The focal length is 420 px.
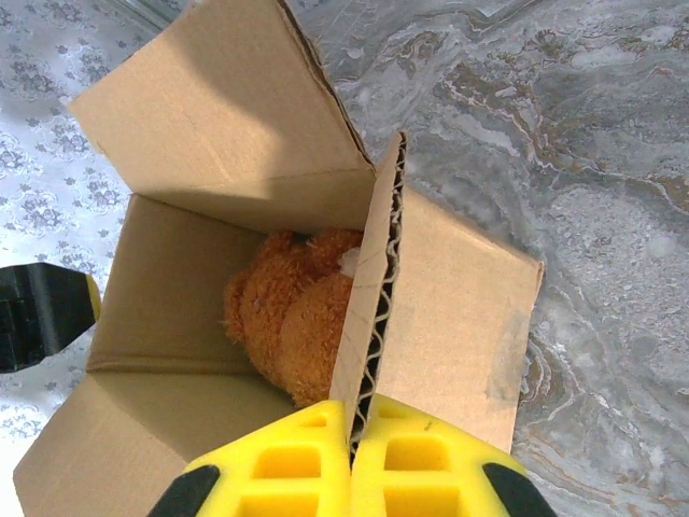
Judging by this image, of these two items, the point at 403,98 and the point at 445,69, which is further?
the point at 403,98

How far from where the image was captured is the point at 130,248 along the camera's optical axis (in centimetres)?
29.1

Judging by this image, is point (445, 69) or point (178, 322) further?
point (445, 69)

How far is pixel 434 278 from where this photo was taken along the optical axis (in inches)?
6.65

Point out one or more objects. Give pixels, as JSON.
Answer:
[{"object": "orange-brown plush toy", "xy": [291, 318]}]

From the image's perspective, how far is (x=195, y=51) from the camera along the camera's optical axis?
14.6 centimetres

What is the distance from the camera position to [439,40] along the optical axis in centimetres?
38.1

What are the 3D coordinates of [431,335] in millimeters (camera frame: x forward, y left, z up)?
(172, -35, -31)

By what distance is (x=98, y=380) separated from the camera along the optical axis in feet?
0.89

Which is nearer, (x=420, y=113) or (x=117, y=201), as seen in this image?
(x=420, y=113)

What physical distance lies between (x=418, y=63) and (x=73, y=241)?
546 mm

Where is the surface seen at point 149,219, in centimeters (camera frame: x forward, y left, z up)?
(29.3, 13.8, 2.8)

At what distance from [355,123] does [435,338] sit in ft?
1.01

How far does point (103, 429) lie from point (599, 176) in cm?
32.4

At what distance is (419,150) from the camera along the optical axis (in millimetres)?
360

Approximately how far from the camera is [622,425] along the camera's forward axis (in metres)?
0.21

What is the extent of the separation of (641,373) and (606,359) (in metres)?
0.02

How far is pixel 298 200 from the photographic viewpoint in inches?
8.22
